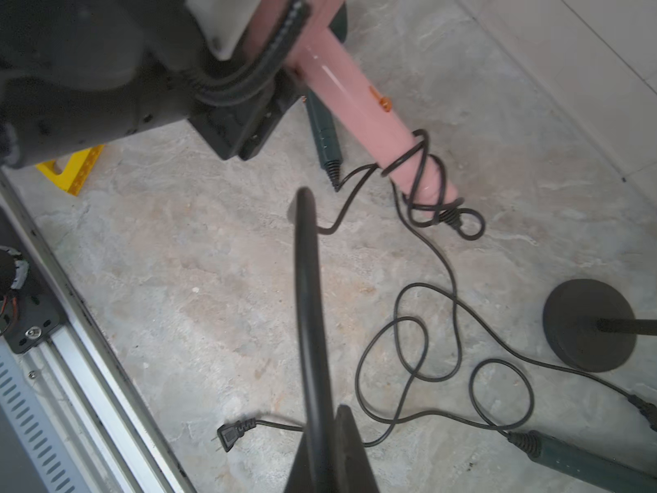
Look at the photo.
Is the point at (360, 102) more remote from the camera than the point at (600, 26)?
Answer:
Nope
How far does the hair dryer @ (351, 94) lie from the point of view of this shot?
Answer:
Around 21.8 cm
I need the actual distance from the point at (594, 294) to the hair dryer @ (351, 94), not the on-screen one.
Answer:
Around 40.6 cm
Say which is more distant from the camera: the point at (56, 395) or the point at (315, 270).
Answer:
The point at (56, 395)
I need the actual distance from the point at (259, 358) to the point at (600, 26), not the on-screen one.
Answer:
Around 60.2 cm
